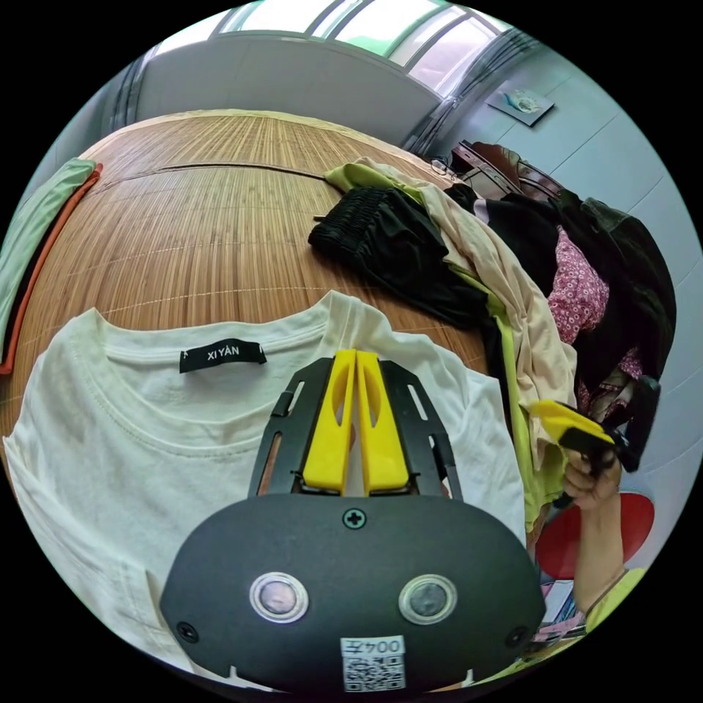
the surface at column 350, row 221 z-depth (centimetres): 23.1
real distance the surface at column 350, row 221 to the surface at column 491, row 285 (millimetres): 238
